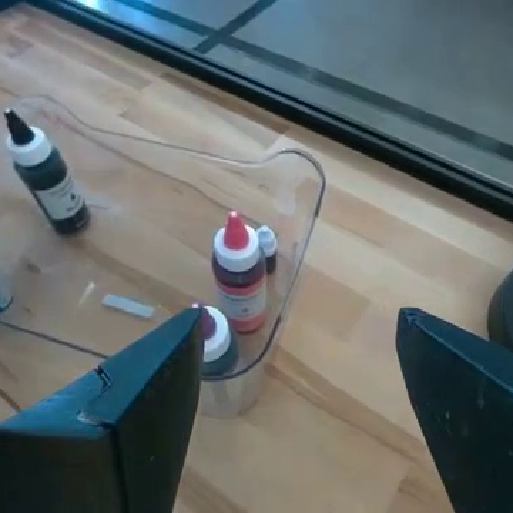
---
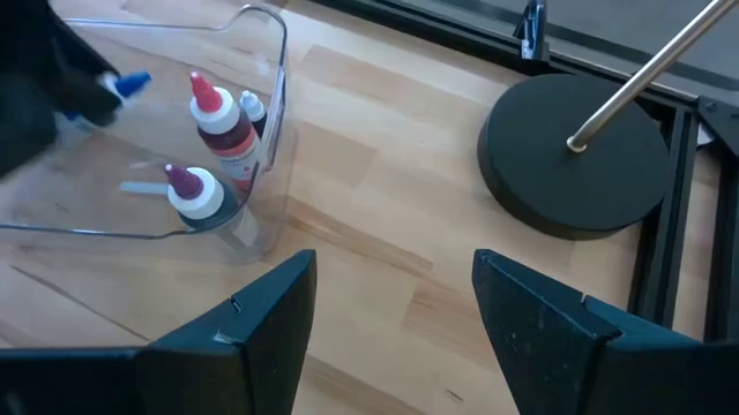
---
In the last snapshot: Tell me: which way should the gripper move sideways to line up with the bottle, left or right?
left
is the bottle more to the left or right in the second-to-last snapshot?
left
